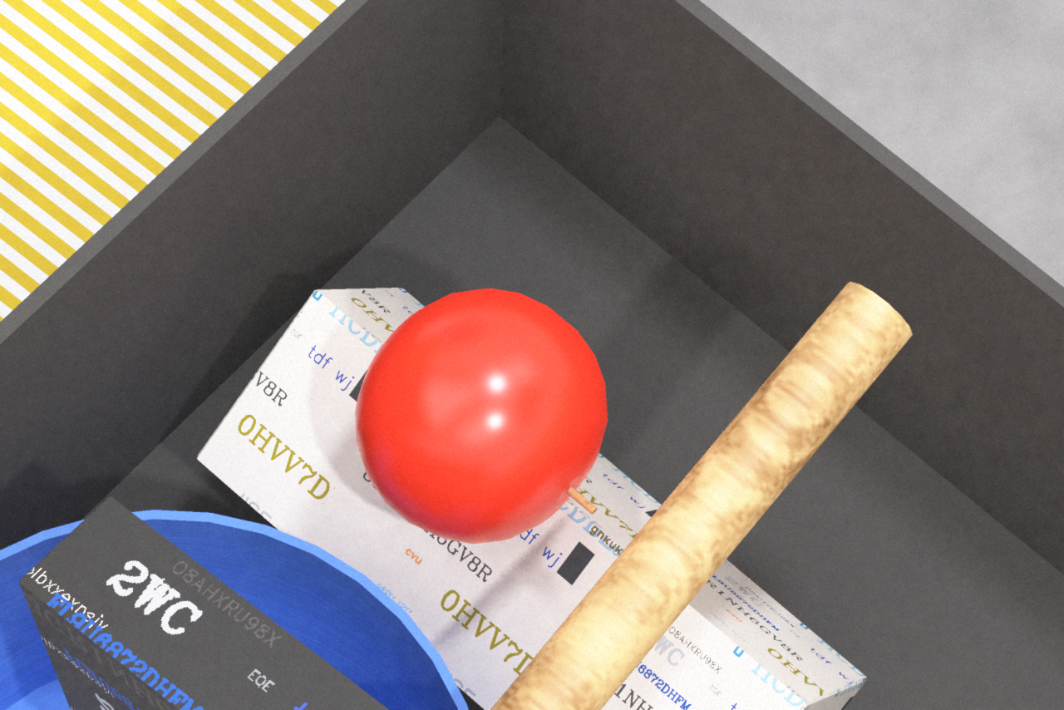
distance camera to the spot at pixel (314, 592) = 1.1 meters
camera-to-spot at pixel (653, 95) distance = 1.2 meters
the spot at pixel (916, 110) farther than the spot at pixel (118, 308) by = 1.2 meters
